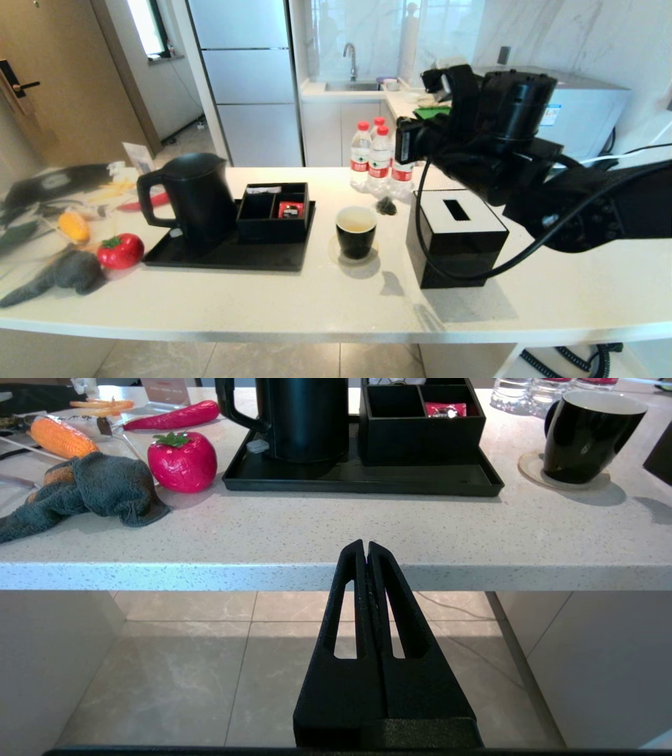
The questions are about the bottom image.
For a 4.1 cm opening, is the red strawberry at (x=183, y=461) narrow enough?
no
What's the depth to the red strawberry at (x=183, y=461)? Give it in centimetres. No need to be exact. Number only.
40
